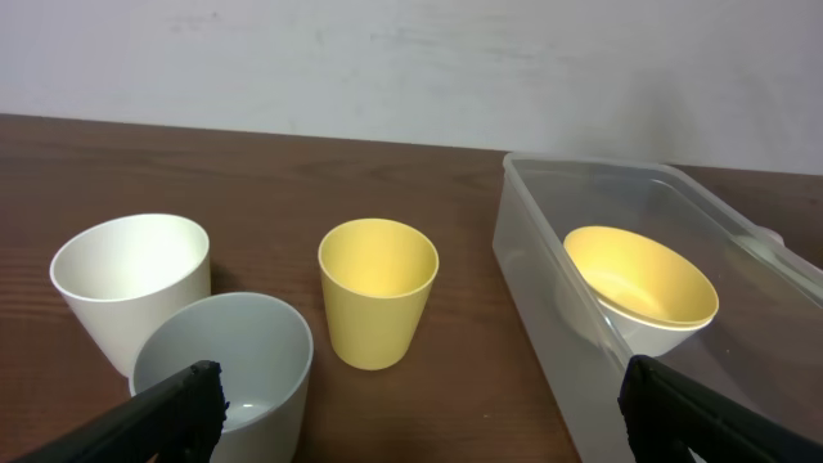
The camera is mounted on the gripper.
Q1. What's the along-axis gap between the gripper tips and the yellow cup seen at (x=376, y=252)?
Options: 29.3 cm | 19.2 cm
A1. 19.2 cm

Q2. Tool tip moves 11 cm along its heading. Still short of the container seen at (x=752, y=355) afterwards?
Options: No | Yes
A2. Yes

Q3. Please estimate how far the white cup seen at (x=130, y=268) lies ahead of the gripper tips along its pointing axis.
Options: 32.4 cm | 15.7 cm | 7.6 cm | 66.8 cm
A3. 15.7 cm

Q4. Looking at the image, how far left or right of the fingertips is the white cup seen at (x=130, y=268)?
Options: right: 18.2 cm | left: 18.2 cm
A4. left: 18.2 cm

Q5. What direction, left or right, puts the gripper in line with the container seen at (x=752, y=355)?
Options: left | right
A5. right

